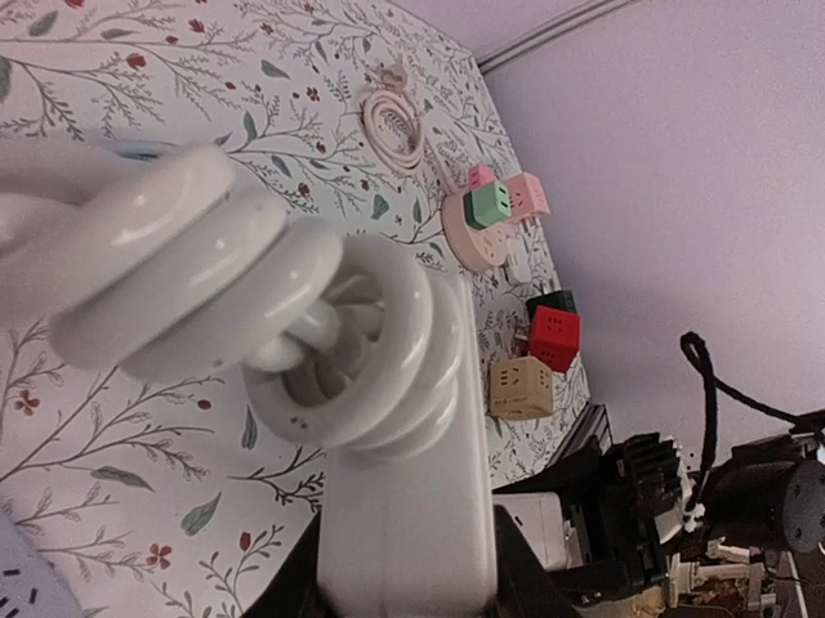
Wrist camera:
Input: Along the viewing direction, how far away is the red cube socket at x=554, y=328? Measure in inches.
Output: About 20.4in
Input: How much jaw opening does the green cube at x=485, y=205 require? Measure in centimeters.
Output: About 5.2cm
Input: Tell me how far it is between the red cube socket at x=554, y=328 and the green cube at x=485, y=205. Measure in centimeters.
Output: About 18.0cm
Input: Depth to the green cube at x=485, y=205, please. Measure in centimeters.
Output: About 44.9cm
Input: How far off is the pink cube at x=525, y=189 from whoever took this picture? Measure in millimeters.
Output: About 589mm
